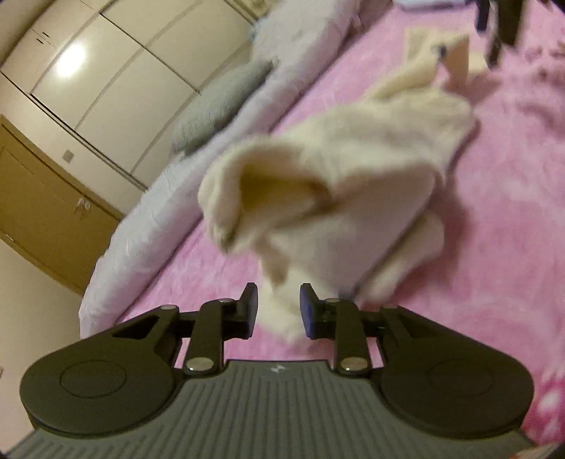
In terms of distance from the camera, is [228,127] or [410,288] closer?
[410,288]

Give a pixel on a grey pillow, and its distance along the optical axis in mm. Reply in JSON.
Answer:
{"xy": [219, 105], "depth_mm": 718}

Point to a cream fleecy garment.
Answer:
[353, 176]

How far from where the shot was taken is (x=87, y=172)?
1.615 metres

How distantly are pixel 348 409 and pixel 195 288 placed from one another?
19.61 inches

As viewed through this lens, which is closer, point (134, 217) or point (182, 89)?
point (134, 217)

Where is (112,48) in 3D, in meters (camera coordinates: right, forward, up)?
(-1.283, 1.413, 1.398)

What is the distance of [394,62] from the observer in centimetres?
47.7

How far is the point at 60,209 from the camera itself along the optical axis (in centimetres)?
154.7

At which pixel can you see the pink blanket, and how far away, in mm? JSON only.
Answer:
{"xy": [494, 247], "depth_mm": 159}

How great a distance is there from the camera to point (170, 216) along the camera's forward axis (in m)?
0.669

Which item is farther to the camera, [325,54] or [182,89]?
[182,89]

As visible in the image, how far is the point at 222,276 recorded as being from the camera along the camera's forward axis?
1.497 feet

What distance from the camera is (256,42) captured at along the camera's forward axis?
3.917 feet

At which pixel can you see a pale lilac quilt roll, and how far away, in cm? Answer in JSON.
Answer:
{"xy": [148, 226], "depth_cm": 67.3}

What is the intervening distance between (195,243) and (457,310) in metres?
0.583

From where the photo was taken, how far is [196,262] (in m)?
0.571

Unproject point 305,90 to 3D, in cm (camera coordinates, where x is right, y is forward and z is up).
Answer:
(8.9, 73.6, 42.1)

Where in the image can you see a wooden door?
(46,211)

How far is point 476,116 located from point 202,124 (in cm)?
71.8

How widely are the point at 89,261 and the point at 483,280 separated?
233.2cm

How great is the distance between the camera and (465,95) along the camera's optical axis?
264 millimetres
